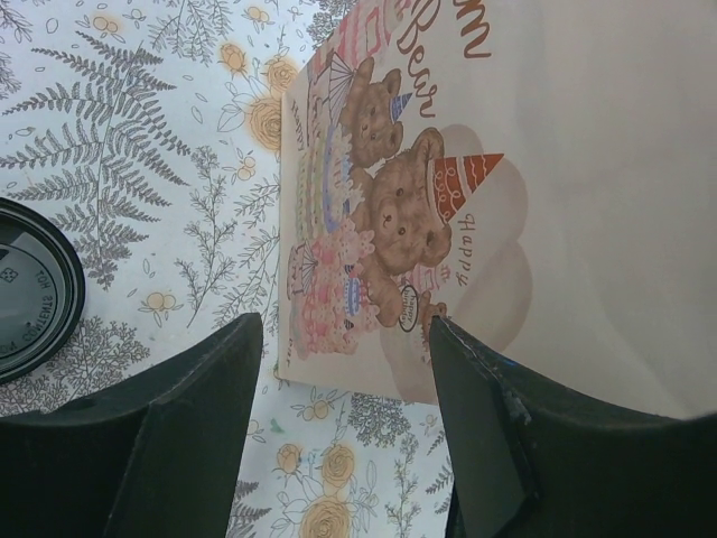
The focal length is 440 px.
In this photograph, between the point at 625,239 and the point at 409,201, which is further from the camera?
the point at 409,201

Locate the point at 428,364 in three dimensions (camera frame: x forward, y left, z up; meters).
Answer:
(0.172, -0.031, -0.036)

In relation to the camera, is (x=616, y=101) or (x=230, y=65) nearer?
(x=616, y=101)

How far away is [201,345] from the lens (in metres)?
0.112

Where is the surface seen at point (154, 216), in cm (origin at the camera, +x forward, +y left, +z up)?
(27.4, 12.3, 3.5)

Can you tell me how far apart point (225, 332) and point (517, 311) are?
91 mm

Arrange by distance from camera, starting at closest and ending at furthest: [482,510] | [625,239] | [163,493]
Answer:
[163,493]
[482,510]
[625,239]

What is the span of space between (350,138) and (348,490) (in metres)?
0.244

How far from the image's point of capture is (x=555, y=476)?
0.200 ft

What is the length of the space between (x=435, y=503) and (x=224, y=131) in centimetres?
33.0

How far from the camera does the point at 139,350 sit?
260 mm

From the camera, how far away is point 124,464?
6.0cm

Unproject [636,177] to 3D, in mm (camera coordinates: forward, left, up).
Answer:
(115, -76, 25)

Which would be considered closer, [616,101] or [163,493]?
[163,493]

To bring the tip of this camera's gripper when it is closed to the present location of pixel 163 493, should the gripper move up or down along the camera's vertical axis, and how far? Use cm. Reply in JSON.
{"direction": "down", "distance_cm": 1.9}

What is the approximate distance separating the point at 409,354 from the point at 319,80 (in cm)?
18.3

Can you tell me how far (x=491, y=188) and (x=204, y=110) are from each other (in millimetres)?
225

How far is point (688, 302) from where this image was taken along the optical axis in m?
0.105

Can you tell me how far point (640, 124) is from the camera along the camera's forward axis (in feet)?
0.378

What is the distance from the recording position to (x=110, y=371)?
0.251m

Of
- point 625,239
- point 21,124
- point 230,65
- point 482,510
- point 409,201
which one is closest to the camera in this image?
point 482,510

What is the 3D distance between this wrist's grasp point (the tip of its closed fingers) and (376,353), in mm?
59

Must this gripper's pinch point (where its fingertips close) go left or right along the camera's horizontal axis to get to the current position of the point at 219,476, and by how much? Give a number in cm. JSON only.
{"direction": "left", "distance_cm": 3.0}

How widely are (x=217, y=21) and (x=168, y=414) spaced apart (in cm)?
32.1

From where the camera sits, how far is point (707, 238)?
0.102 metres

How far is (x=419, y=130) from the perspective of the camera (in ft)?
0.604

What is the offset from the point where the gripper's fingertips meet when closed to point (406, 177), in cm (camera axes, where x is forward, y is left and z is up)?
(4.1, -2.6, 5.9)
